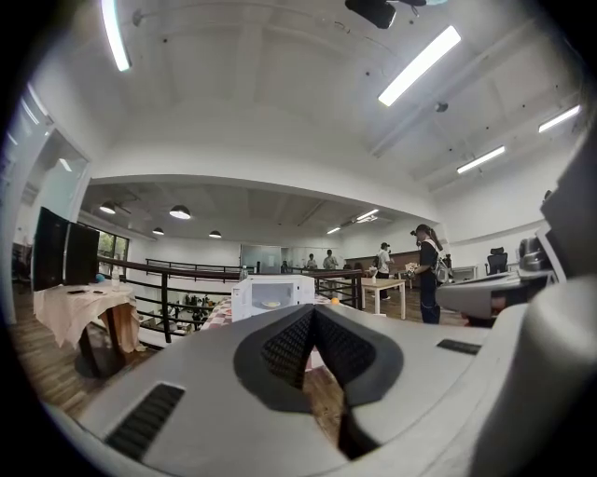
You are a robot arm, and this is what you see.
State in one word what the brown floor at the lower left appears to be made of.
wood

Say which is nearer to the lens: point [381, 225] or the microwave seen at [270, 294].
microwave seen at [270, 294]

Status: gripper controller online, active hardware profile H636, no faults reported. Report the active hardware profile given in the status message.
H636

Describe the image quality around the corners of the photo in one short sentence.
The corners are darkened to black by the wide-angle lens.

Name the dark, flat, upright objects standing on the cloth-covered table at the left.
computer monitors

